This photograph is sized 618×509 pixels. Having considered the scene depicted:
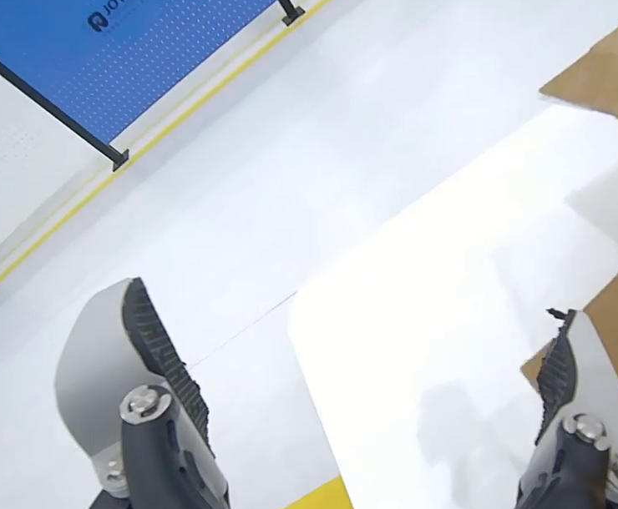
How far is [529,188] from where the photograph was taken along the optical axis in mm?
326

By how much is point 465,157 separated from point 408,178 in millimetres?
197

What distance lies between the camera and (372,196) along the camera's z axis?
1.417 m

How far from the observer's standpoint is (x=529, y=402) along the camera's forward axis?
0.240 meters

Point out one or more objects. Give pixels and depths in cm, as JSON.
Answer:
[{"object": "white counter", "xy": [426, 313], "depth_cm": 31.4}]

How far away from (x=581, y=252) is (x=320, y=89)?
184.0 centimetres

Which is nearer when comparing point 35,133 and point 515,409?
point 515,409

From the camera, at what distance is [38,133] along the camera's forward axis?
2584mm

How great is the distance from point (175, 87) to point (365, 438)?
2704 millimetres

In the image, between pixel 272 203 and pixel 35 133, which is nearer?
pixel 272 203

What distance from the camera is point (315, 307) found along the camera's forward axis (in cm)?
37.7

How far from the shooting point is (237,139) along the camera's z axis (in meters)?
2.102

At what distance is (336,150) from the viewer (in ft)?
5.396

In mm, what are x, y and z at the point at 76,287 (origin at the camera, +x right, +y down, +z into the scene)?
(-1212, 175, 2207)

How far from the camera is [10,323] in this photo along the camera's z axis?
242.8 centimetres

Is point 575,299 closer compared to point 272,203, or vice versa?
point 575,299

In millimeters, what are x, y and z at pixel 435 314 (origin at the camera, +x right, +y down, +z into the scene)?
(101, 47, 310)

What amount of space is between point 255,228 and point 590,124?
141.4cm
